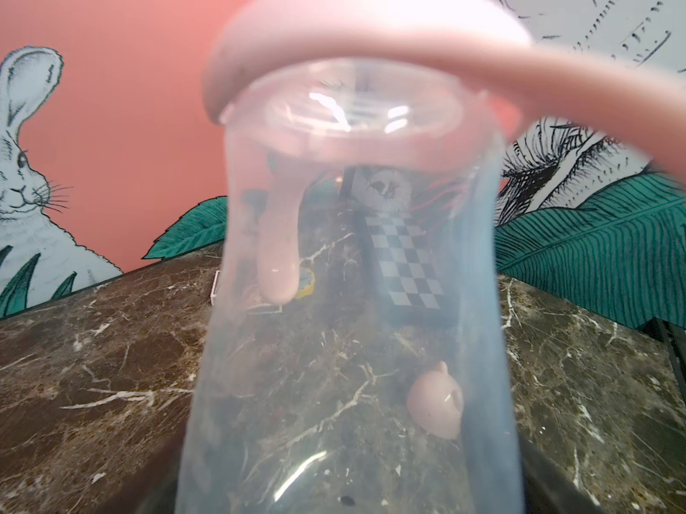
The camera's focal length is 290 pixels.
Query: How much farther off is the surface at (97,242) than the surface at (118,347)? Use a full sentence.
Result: Behind the surface at (118,347), at a greater camera distance, sits the surface at (97,242), by 9.0 cm.
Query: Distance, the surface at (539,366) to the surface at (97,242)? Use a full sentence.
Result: The Euclidean distance from the surface at (539,366) to the surface at (97,242) measures 67.0 cm.
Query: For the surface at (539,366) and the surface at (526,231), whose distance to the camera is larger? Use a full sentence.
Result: Given the surface at (539,366) and the surface at (526,231), the farther one from the lens is the surface at (526,231).
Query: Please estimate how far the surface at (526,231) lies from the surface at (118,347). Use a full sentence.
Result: A straight line from the surface at (526,231) to the surface at (118,347) would be 74.6 cm long.
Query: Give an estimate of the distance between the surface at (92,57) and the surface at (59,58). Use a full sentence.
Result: distance from the surface at (92,57) to the surface at (59,58) is roughly 3.4 cm
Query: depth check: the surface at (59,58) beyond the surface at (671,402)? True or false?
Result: False
